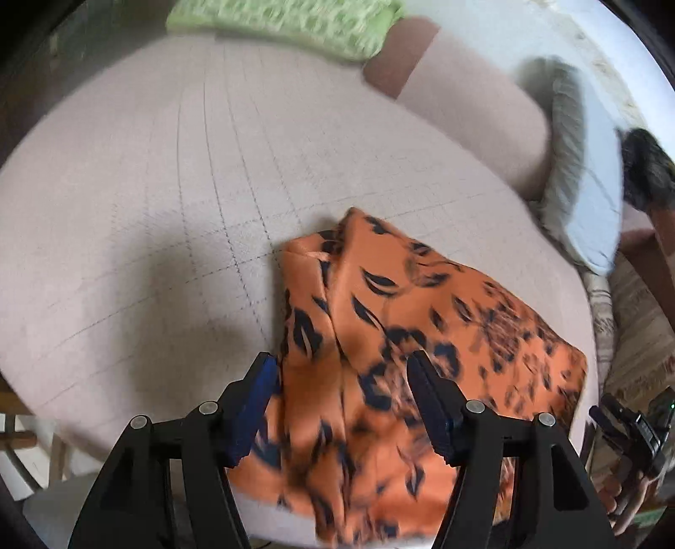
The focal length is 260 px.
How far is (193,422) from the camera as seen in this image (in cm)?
6.3

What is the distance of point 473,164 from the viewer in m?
0.534

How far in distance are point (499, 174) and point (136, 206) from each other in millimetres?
748

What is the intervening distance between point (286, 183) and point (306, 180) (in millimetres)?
27

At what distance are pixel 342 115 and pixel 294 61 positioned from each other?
23.7cm

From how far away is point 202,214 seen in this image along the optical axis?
9.50 inches

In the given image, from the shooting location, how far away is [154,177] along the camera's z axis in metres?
0.233

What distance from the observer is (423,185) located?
1.338 feet

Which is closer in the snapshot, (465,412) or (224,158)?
(465,412)

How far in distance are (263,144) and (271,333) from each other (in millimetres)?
247

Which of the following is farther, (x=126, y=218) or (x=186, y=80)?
(x=186, y=80)

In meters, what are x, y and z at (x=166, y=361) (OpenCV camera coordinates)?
(-0.144, 0.068, 0.178)

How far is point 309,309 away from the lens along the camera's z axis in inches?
7.58

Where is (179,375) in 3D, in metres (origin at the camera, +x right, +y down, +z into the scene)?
(-0.132, 0.078, 0.179)

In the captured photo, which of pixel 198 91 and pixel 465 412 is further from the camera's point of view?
pixel 198 91

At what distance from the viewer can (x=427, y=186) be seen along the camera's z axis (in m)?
0.411

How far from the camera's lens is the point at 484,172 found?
0.547m

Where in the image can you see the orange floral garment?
(422, 338)
